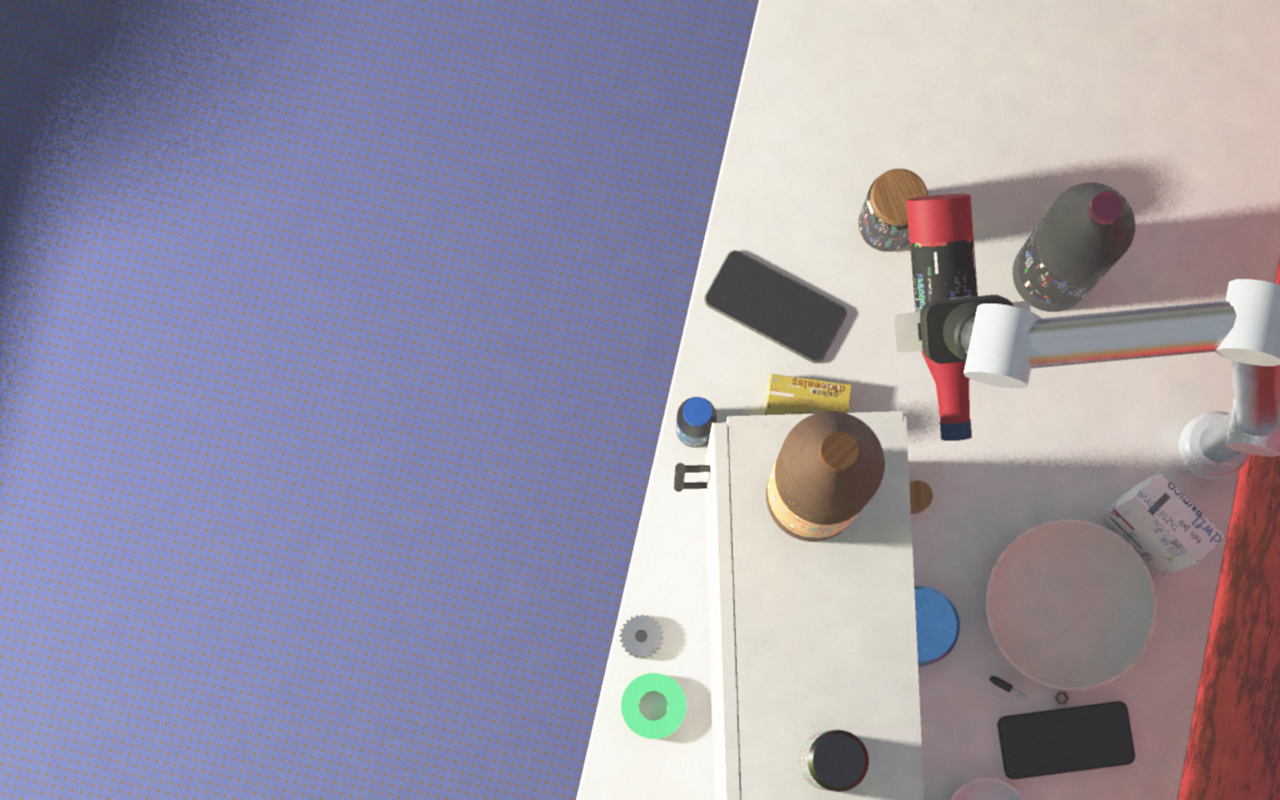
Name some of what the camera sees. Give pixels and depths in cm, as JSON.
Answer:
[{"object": "phone", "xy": [1066, 740], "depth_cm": 244.9}, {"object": "bottle", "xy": [943, 280], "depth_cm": 213.6}]

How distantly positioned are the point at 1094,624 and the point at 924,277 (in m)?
0.54

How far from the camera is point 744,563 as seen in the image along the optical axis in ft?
6.98

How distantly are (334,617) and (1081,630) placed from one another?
129.6 centimetres

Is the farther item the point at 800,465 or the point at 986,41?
the point at 986,41

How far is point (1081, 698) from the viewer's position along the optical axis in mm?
2464

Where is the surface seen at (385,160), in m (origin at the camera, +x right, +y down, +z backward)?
(-0.387, -0.364, -3.481)

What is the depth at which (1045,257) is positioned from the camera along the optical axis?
2358mm

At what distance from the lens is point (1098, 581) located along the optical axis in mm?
2479

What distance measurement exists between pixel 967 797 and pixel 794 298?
22.50 inches

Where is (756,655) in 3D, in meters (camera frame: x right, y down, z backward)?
(0.108, 0.236, -2.115)

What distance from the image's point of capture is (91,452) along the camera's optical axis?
11.199 ft

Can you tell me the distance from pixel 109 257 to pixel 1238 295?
2030 millimetres

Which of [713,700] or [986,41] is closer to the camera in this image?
[713,700]

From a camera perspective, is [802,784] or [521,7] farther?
[521,7]

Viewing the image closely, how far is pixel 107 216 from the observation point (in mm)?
3470

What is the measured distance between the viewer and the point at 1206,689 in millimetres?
2965

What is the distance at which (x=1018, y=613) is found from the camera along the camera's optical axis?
2.47m
